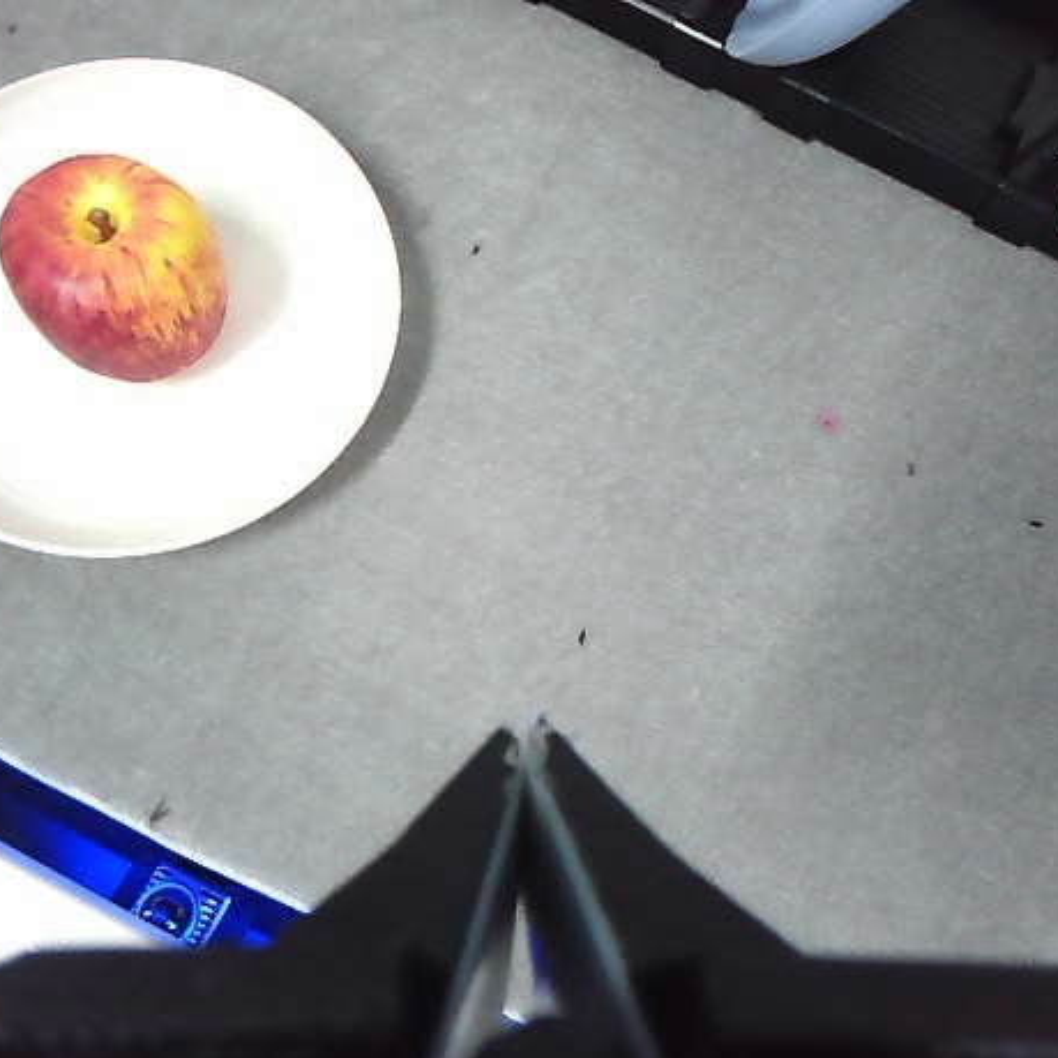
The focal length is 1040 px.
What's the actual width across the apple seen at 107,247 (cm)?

6.8

